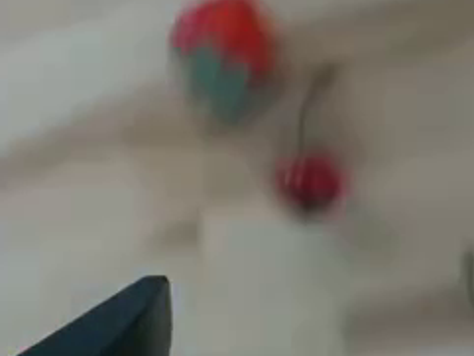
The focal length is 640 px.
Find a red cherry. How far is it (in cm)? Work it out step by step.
Position in the image: (311, 176)
Edge pixels: (283, 197), (339, 169)
Size in the image = sqrt((339 - 283)^2 + (197 - 169)^2) = 63 px
Actual size: about 2.3 cm
Distance from the camera = focal length * actual size / size in the image = 640 * 2.3 / 63 = 23.4 cm
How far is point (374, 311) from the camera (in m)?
0.229
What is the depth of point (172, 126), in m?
0.255
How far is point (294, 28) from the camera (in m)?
0.240
